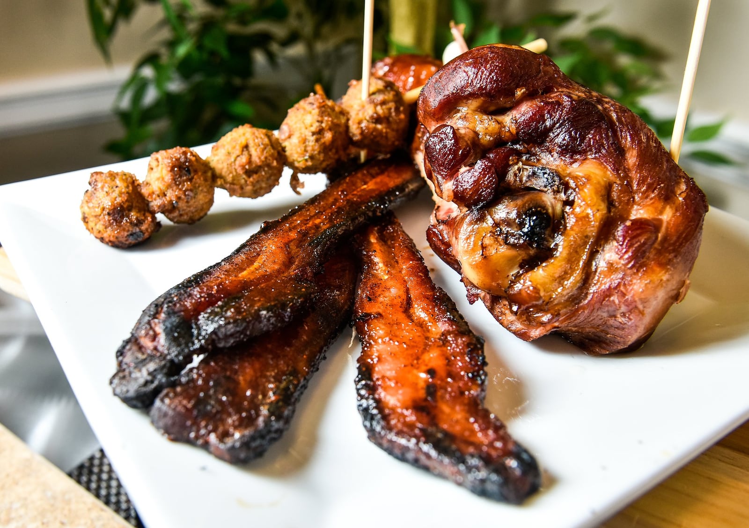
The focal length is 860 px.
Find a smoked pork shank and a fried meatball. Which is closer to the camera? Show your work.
Smoked pork shank: pixel (554, 200), depth ≈ 32.1 cm
Fried meatball: pixel (314, 135), depth ≈ 39.6 cm
Comparison: 32.1 < 39.6
Closer to the camera: smoked pork shank
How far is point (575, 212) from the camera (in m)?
0.315
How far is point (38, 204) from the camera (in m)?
0.391
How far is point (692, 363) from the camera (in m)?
0.325
